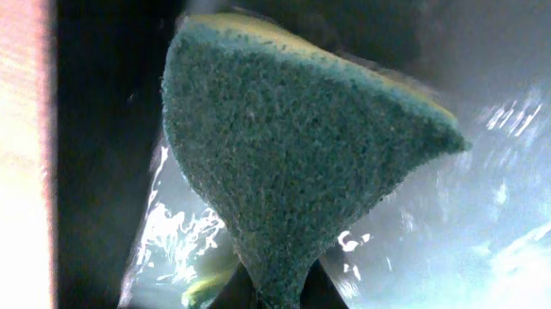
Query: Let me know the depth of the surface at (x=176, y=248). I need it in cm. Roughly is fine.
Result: 11cm
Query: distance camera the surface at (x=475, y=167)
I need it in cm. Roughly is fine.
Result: 9cm
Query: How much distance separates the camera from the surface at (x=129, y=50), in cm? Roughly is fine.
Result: 6cm
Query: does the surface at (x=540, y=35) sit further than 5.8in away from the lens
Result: No
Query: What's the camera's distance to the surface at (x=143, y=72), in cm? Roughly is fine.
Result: 7cm
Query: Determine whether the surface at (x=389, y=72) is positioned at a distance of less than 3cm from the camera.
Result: No
